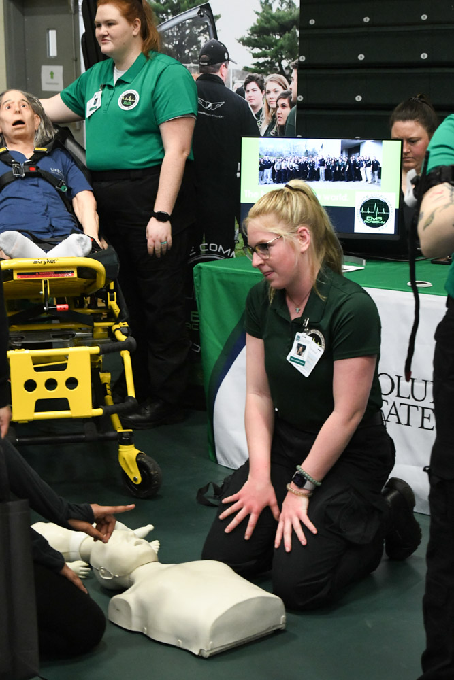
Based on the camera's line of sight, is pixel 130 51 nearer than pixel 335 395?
No

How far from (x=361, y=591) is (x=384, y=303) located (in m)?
0.92

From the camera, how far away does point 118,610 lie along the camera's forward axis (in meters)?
2.11

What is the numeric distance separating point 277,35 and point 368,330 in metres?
2.26

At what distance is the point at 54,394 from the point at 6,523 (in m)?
1.38

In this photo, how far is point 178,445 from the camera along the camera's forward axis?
3520mm

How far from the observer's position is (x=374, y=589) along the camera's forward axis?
2312 millimetres

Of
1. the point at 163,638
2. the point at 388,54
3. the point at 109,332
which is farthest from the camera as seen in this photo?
the point at 388,54

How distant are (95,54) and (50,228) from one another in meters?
1.27

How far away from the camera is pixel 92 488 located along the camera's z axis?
306 centimetres

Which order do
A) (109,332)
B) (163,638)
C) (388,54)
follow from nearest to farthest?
(163,638) < (109,332) < (388,54)

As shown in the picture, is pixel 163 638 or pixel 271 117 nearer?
pixel 163 638

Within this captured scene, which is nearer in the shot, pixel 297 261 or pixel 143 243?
pixel 297 261

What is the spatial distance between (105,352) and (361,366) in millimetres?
1032

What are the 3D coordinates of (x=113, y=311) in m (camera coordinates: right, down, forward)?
(-0.45, -0.11, 3.32)

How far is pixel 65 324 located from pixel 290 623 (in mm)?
1515

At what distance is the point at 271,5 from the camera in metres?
3.91

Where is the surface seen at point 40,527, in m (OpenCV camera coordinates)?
(-0.55, 0.55, 2.44)

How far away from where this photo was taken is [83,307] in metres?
3.46

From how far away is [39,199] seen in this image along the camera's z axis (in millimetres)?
3467

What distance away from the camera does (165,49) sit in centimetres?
413

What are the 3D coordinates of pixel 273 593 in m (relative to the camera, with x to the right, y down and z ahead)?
(0.12, 0.67, 2.22)

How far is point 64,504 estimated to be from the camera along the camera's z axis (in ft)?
5.89
